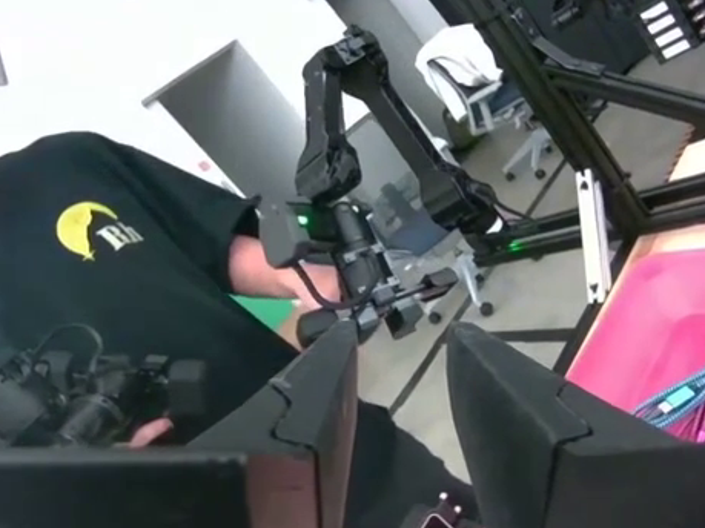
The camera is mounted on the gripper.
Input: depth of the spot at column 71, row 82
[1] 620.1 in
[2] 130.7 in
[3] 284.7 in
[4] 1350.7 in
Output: 2
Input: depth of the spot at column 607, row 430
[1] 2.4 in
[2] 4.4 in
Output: 1
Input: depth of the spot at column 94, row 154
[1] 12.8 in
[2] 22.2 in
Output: 2
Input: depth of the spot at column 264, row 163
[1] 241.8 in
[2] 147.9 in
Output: 2
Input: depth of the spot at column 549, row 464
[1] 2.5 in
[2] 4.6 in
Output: 1
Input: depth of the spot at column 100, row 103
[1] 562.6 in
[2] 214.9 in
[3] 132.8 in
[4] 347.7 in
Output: 3
